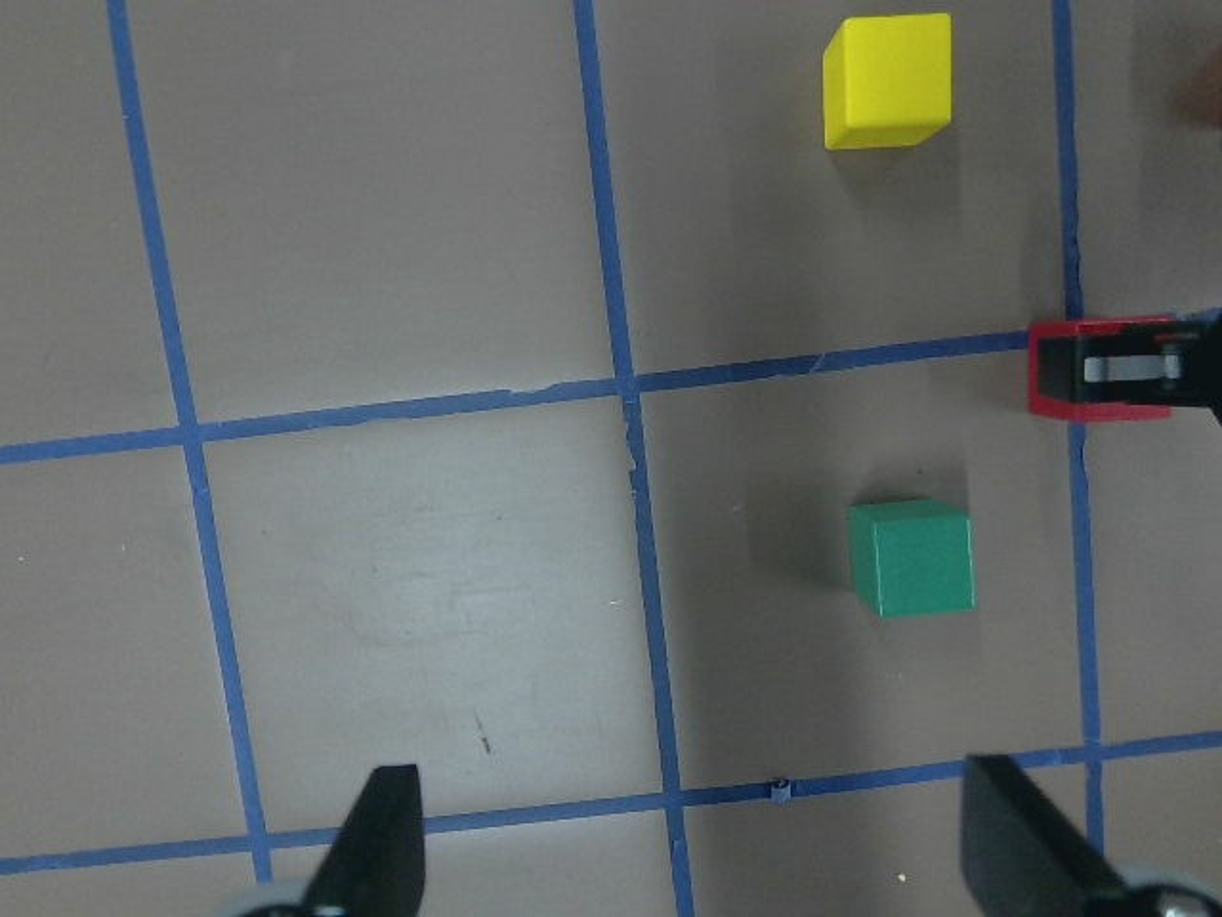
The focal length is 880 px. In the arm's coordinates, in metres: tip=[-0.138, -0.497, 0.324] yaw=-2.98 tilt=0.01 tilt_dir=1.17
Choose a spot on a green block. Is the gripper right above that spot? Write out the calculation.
Green block: at (913, 543)
Where the gripper would land: (643, 496)
Gap right in the image ≈ 0.133 m
Gap up in the image ≈ -0.018 m
Image right, in the arm's axes = (cos(yaw), sin(yaw)) = (cos(-2.98), sin(-2.98)) = (-0.987, -0.161)
Image up, in the arm's axes = (-sin(yaw), cos(yaw)) = (0.161, -0.987)
Move = gap right * image right + gap up * image up = 0.133 * (-0.987, -0.161) + (-0.018) * (0.161, -0.987) = (-0.134, -0.004) m
Goal = tip + move = (-0.138, -0.497) + (-0.134, -0.004) = (-0.272, -0.501) m
Length of the move = sqrt((-0.134)^2 + (-0.004)^2) = 0.134 m
Lined up (within 0.02 m)? 0.134 >= 0.02, so no
